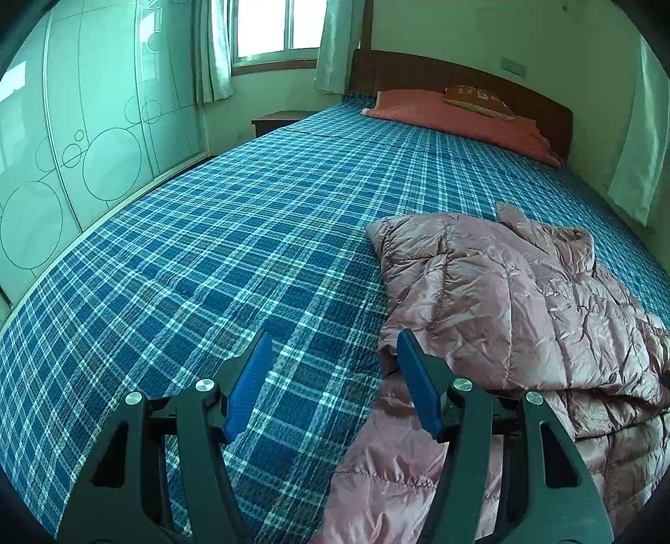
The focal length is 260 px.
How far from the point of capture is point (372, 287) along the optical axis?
0.764ft

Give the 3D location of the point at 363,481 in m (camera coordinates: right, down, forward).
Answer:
(0.014, 0.109, 0.102)

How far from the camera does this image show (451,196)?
0.393 meters

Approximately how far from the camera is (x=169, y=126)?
57.63 inches

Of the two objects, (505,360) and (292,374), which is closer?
(505,360)

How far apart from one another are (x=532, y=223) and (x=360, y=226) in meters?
0.278

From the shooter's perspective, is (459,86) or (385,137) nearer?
(385,137)

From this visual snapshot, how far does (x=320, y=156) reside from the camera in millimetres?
511

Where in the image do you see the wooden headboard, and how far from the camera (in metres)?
(418,73), 1.197 metres

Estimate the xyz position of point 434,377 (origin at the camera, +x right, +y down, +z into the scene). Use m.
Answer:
(0.034, 0.036, 0.079)

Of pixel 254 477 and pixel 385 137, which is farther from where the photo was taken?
pixel 385 137

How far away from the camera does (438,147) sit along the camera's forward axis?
2.153ft

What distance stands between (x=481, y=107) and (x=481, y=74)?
0.470 meters

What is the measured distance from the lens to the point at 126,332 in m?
0.177

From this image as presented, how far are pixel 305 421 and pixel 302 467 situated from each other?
0.104 feet

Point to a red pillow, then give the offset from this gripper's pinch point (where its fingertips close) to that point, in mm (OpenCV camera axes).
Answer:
(460, 119), offset (609, -783, 852)

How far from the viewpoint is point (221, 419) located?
2.38 inches

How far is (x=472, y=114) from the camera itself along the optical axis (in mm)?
973

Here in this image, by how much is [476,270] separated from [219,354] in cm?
21.3
